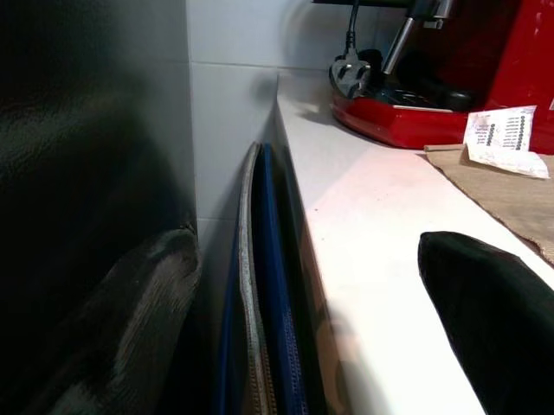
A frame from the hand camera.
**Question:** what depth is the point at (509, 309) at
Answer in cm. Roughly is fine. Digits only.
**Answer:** 6

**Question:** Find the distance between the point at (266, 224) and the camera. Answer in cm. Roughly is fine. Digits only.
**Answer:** 32

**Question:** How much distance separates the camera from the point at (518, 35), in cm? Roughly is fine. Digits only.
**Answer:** 33

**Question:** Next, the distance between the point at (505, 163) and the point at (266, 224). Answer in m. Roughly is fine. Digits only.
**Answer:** 0.23

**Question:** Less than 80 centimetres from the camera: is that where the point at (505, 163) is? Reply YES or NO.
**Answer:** YES

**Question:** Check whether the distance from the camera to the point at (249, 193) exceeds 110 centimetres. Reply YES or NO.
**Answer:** NO

